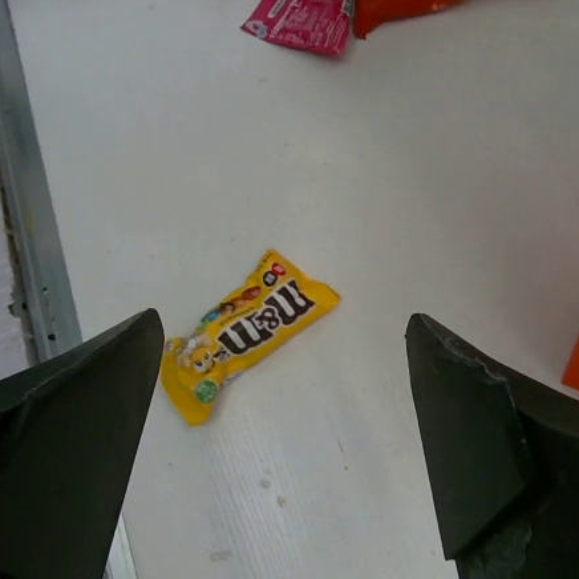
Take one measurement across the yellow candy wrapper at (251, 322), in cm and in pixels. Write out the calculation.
Actual span ≈ 12.6 cm
Endpoints: (169, 395), (305, 275)
Span in pixels = √((305 - 169)² + (395 - 275)²) = 181 px
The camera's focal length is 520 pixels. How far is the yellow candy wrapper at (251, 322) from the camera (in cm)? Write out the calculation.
Distance = focal length × actual span / span in pixels = 520 × 12.6 / 181 = 36.2 cm
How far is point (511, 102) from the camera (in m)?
0.41
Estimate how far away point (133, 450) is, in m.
0.13
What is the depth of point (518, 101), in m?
0.41
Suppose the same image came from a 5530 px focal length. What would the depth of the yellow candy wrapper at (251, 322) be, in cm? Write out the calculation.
Distance = focal length × actual span / span in pixels = 5530 × 12.6 / 181 = 385.0 cm
